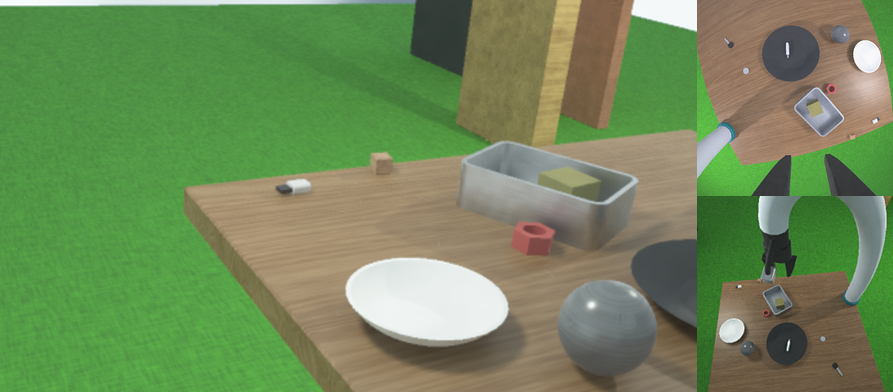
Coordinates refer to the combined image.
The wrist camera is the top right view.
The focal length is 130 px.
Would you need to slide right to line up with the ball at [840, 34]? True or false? true
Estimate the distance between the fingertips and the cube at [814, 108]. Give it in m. 0.248 meters
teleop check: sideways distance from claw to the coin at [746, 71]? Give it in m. left by 0.199 meters
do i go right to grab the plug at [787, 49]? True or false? false
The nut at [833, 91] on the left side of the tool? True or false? false
